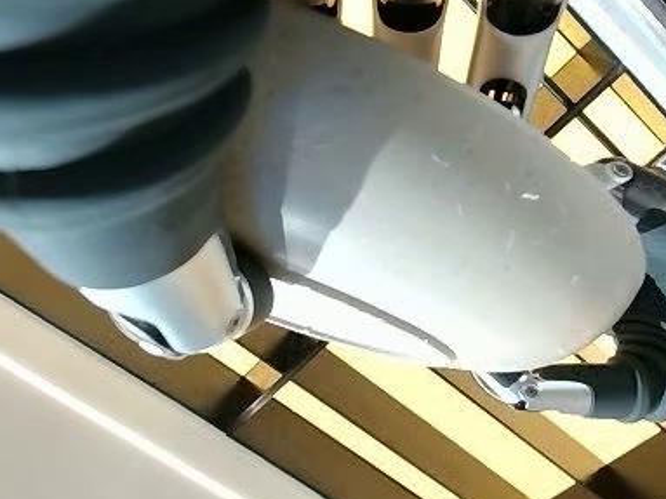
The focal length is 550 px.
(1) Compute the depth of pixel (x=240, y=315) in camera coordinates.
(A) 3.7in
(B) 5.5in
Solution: (A)
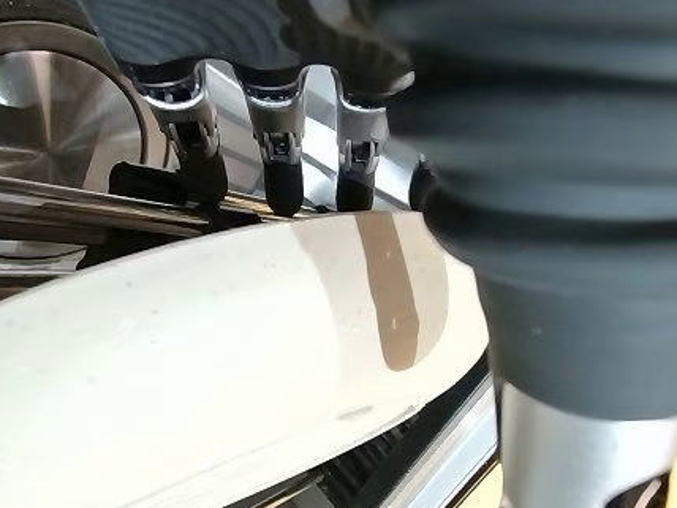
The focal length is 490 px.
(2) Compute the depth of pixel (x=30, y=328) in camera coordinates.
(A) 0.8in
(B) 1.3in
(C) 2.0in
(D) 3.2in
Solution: (D)
